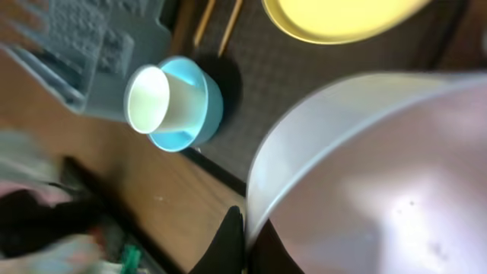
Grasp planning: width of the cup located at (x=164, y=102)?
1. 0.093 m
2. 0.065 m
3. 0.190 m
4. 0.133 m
2. 0.065 m
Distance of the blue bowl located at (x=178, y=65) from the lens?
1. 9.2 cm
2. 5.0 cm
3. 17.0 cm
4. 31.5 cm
4. 31.5 cm
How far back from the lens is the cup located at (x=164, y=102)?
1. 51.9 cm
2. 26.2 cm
2. 26.2 cm
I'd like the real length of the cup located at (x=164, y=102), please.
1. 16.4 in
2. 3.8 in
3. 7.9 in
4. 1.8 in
2. 3.8 in
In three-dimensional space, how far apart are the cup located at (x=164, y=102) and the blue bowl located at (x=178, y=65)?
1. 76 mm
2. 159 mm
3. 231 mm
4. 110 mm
1. 76 mm
